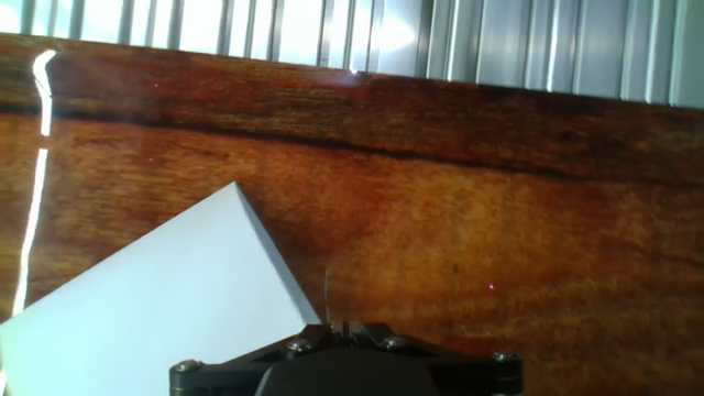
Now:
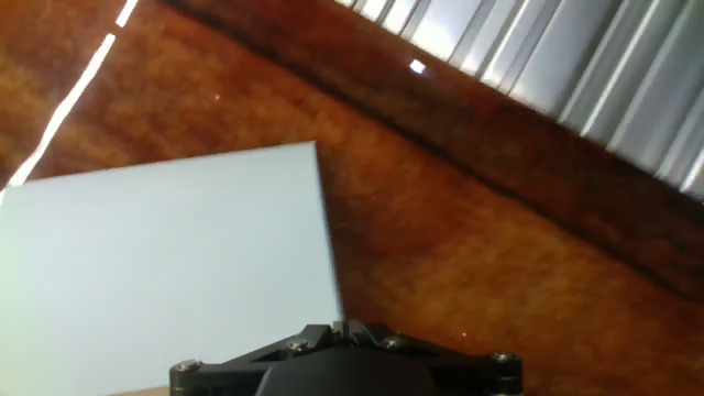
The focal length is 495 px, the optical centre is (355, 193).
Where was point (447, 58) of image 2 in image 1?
[314, 64]
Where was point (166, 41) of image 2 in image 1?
[80, 148]
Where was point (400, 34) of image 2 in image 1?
[270, 59]
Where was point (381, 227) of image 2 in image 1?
[317, 226]
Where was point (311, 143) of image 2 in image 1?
[233, 182]
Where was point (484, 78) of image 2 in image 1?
[351, 68]
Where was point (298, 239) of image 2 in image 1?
[247, 265]
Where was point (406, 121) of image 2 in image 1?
[302, 132]
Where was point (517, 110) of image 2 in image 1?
[387, 82]
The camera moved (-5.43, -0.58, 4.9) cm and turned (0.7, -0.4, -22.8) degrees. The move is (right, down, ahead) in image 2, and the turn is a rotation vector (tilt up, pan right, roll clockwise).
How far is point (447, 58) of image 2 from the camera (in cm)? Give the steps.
Match in image 1: (314, 64)
Lens distortion: small
With the camera's turn undone = (314, 64) rotated by (-0.7, 0.4, 22.8) degrees = (369, 65)
Parallax in x = 369 - 447 = -78 px
Pixels from centre = 369 - 355 = 14 px
Depth = (focal length × move right - pixels from centre × move ahead) / parallax = (495 × (-5.43) - 14 × 4.9) / (-78) = (-2687.85 - 68.6) / (-78) = -2756.45 / (-78) = 35.3 cm
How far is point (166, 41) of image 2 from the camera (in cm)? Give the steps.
Match in image 1: (80, 148)
Lens distortion: small
With the camera's turn undone = (80, 148) rotated by (-0.7, 0.4, 22.8) degrees = (122, 52)
Parallax in x = 122 - 166 = -44 px
Pixels from centre = 122 - 355 = -233 px
Depth = (focal length × move right - pixels from centre × move ahead) / parallax = (495 × (-5.43) - (-233) × 4.9) / (-44) = (-2687.85 - (-1141.7)) / (-44) = -1546.15 / (-44) = 35.1 cm
